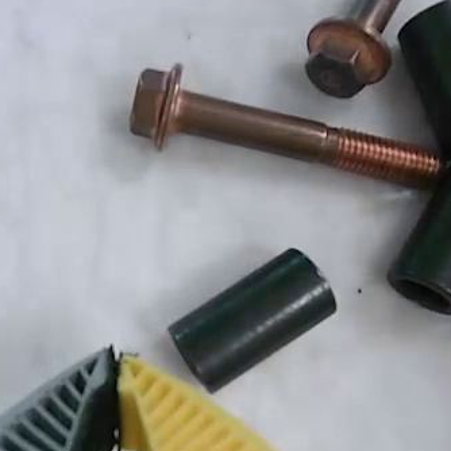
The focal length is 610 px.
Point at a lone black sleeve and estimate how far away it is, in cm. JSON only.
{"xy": [251, 317], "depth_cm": 13.6}
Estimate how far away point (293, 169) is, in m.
0.15
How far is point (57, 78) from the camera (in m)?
0.16
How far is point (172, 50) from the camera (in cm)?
15.5
